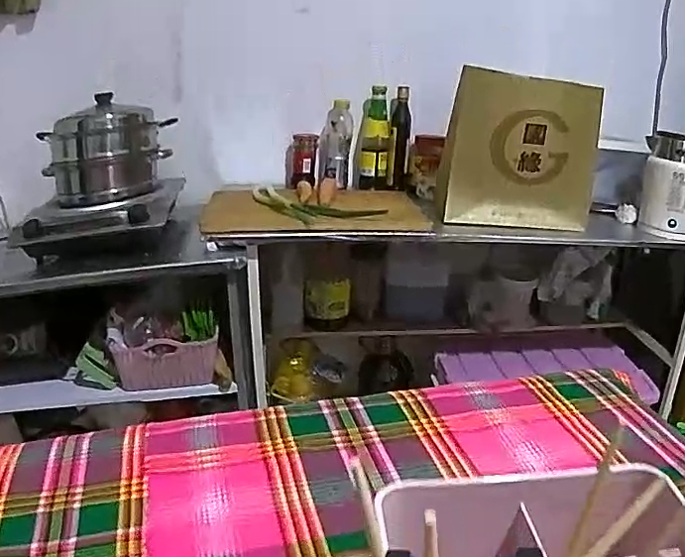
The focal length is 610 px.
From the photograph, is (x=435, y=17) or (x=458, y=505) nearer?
(x=458, y=505)

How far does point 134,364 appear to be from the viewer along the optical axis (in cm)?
116.4

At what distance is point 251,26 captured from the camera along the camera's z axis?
1.419 metres

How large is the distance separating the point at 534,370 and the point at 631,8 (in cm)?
106.8

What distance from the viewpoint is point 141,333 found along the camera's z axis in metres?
1.174

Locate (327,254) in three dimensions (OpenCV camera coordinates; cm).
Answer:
(-3.7, -5.9, 147.6)

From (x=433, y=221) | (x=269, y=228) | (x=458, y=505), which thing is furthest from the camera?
(x=433, y=221)

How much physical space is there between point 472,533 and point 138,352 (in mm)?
998

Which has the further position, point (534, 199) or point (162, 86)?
point (162, 86)

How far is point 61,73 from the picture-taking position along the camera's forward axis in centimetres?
138.4

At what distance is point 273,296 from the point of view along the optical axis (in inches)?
58.71

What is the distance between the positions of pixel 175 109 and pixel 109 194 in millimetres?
372

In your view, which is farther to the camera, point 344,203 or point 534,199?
point 344,203

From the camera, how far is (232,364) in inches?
48.07

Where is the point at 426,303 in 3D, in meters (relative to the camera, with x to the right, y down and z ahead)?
(0.214, 0.064, 1.547)

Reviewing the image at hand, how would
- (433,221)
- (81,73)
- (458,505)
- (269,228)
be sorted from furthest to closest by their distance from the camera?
(81,73), (433,221), (269,228), (458,505)

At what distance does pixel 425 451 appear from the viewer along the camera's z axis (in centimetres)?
52.1

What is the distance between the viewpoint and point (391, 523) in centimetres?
26.3

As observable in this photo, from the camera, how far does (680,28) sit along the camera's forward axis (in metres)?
1.497

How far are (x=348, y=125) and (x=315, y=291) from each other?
16.60 inches

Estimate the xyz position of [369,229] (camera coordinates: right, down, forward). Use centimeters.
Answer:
(4.7, -9.1, 112.7)

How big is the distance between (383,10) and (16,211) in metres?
1.057

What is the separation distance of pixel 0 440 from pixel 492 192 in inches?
50.37
